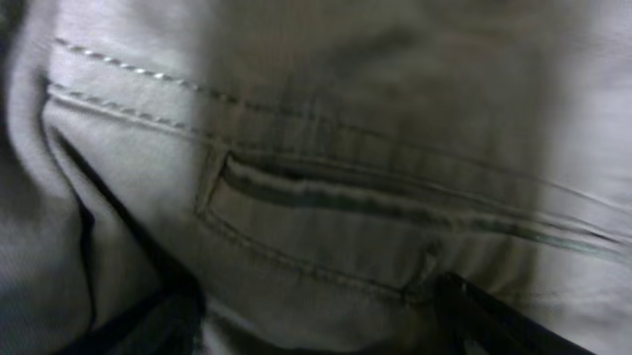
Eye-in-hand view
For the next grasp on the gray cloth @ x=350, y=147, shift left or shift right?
right
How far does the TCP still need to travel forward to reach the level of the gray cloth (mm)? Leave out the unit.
20
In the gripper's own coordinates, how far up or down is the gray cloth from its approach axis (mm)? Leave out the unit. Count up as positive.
38
